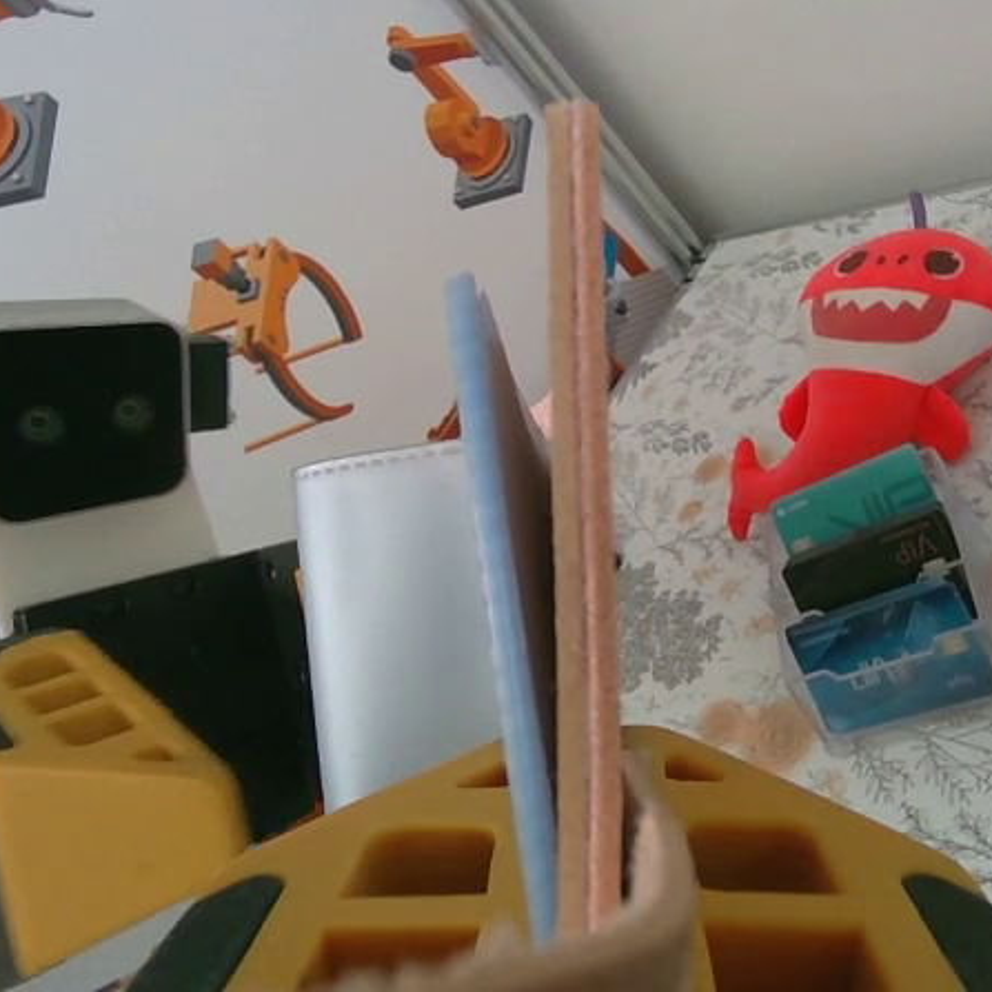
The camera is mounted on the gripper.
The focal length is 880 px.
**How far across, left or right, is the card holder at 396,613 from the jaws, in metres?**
0.029 metres to the left.

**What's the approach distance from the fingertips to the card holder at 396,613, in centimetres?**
3.8 centimetres.

